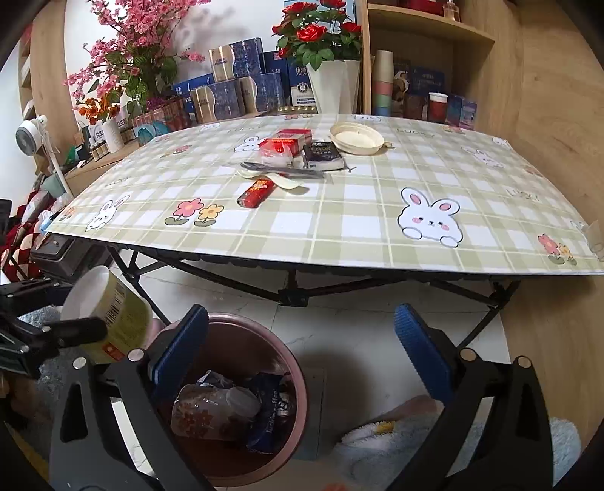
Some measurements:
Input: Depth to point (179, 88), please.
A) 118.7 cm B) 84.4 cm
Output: B) 84.4 cm
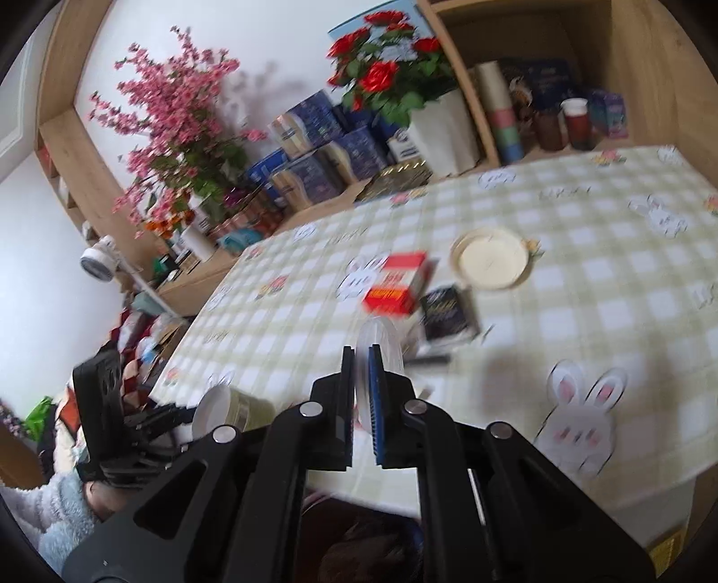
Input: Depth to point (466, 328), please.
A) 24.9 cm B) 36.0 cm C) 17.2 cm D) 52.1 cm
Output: A) 24.9 cm
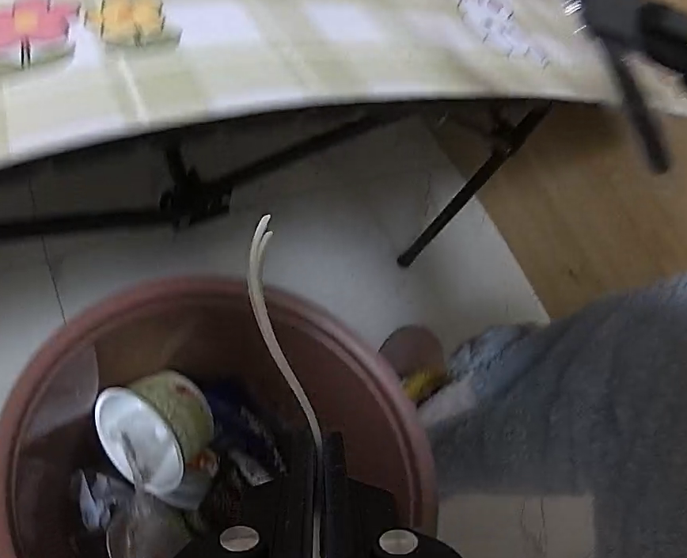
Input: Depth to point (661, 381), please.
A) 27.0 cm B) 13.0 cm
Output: A) 27.0 cm
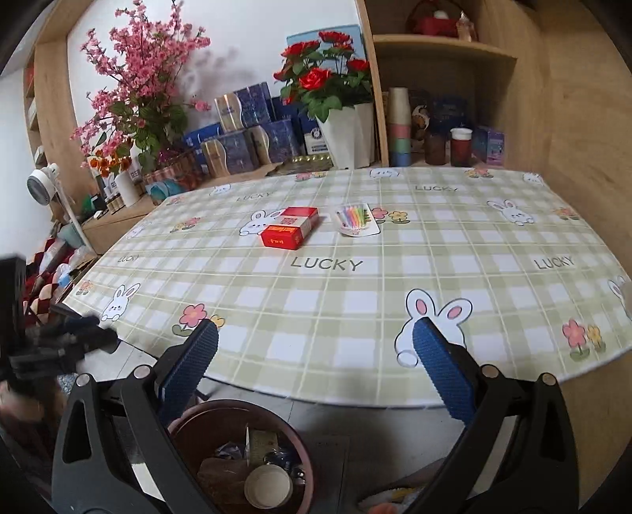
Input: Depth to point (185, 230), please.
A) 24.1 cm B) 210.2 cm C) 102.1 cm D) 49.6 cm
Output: D) 49.6 cm
